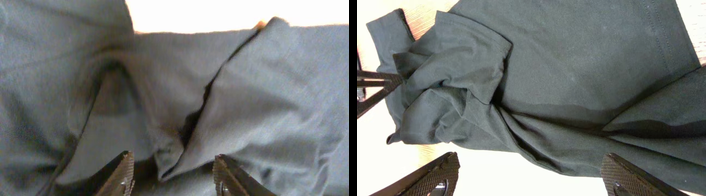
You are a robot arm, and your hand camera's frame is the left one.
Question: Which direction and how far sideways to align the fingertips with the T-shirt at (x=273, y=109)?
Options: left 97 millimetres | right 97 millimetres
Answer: right 97 millimetres

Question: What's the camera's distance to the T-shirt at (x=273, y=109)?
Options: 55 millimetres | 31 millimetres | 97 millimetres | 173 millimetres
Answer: 173 millimetres

